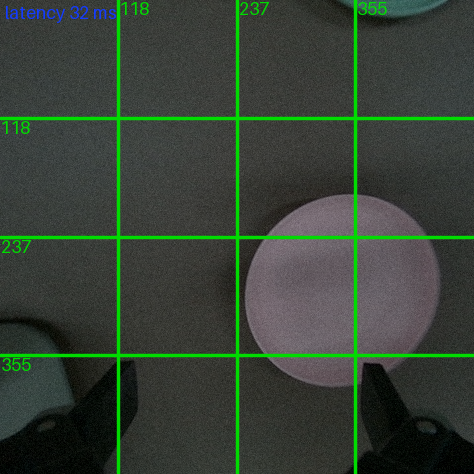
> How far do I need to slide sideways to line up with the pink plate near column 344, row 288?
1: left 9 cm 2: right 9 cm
2
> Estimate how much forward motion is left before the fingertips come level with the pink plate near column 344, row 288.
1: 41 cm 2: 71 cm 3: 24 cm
3
